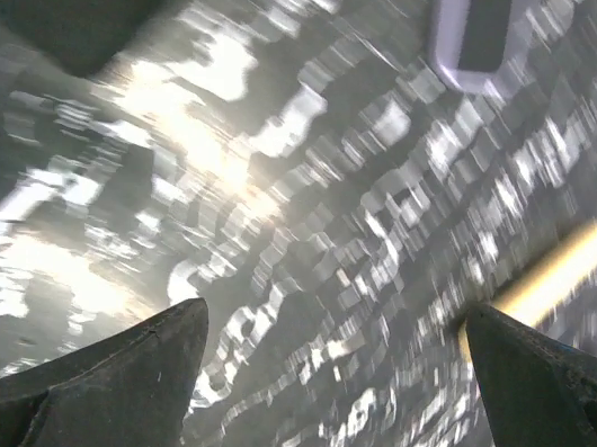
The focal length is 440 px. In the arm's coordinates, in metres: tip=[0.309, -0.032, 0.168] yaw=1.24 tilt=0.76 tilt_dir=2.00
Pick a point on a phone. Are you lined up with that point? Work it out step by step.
Phone: pixel (481, 23)
Spot straight below the gripper: (195, 211)
Error right in the image: about 0.214 m
Error up in the image: about 0.116 m
Image right, in the arm's axes = (cos(yaw), sin(yaw)) = (cos(1.24), sin(1.24)) = (0.325, 0.946)
Image up, in the arm's axes = (-sin(yaw), cos(yaw)) = (-0.946, 0.325)
Move = error right * image right + error up * image up = 0.214 * (0.325, 0.946) + 0.116 * (-0.946, 0.325) = (-0.040, 0.240) m
Goal = tip + move = (0.309, -0.032) + (-0.040, 0.240) = (0.269, 0.208) m
Length of the move = sqrt((-0.040)^2 + 0.240^2) = 0.243 m
Lined up (within 0.02 m)? 0.243 >= 0.02, so no
